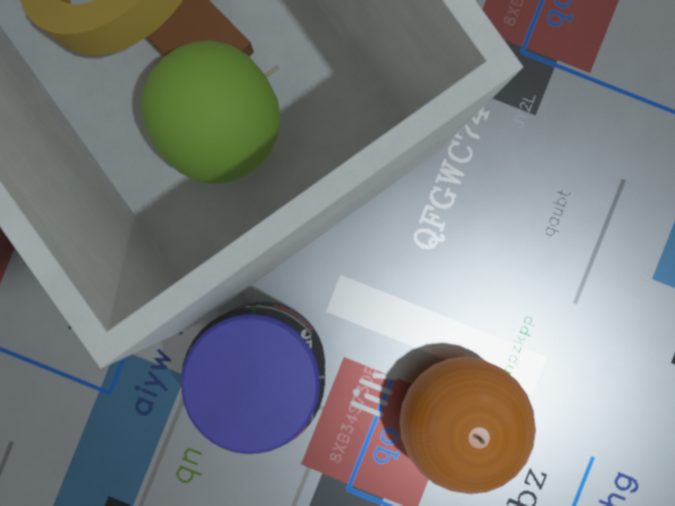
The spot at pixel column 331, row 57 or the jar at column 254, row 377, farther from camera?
the spot at pixel column 331, row 57
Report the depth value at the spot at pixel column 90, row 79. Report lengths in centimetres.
51.9 centimetres
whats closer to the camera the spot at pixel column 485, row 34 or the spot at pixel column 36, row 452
the spot at pixel column 485, row 34
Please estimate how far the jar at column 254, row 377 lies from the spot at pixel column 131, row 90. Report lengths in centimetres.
22.1 centimetres
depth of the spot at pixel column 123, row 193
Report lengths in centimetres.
51.8 centimetres
